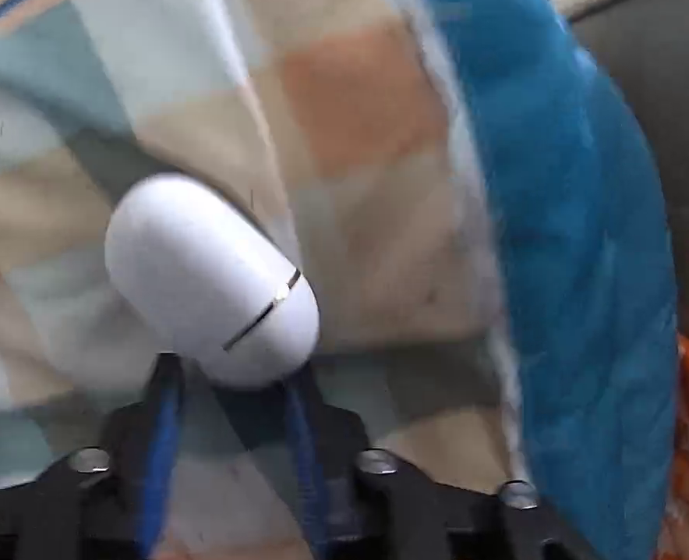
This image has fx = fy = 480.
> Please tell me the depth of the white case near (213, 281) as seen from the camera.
8.9 centimetres
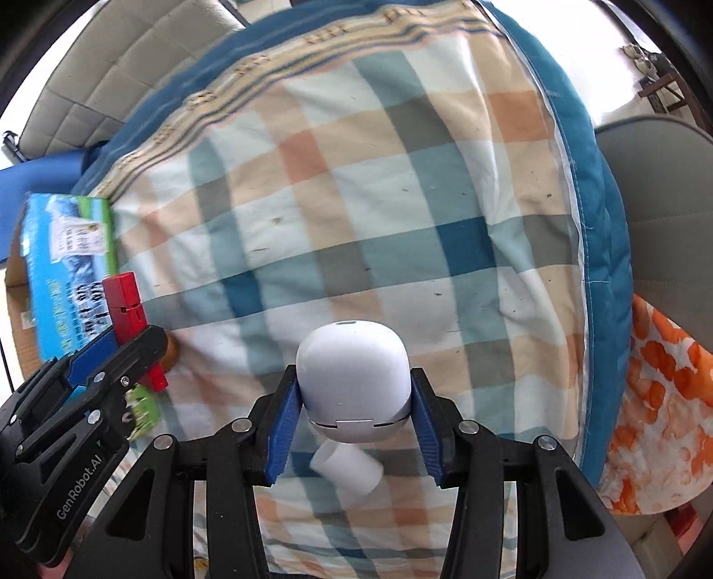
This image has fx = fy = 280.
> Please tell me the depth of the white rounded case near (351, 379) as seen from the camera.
9.8 centimetres
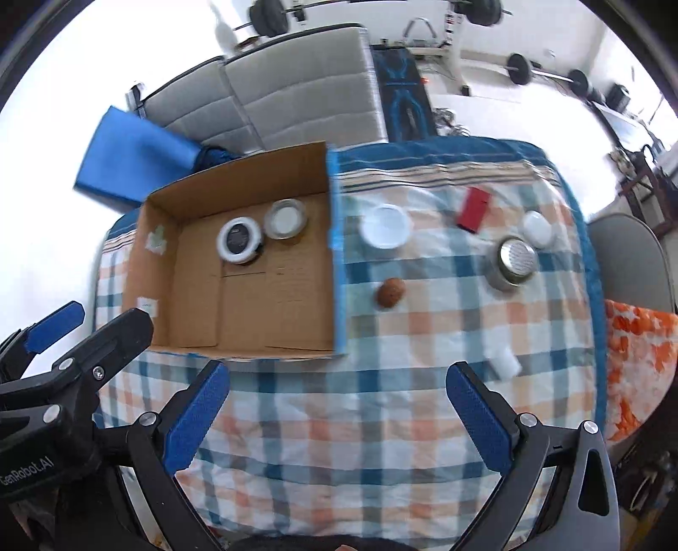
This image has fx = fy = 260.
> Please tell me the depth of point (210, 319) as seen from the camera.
36.3 centimetres
